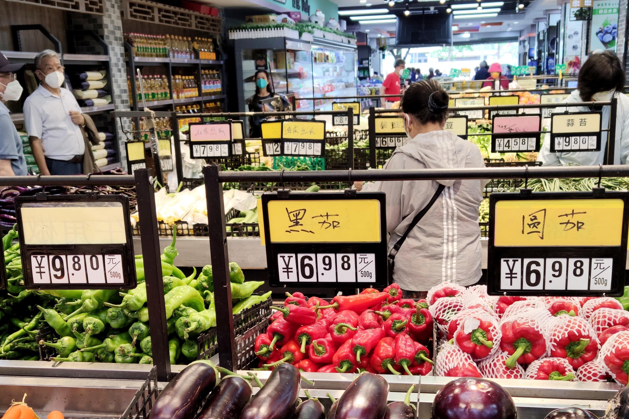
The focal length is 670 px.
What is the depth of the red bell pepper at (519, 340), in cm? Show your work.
Edge pixels: (525, 318), (525, 367)
True size ≈ 14.8 cm
Apparent size = 367 - 318 = 49 px
Distance = focal length × true size / apparent size = 670 × 14.8 / 49 = 202.4 cm
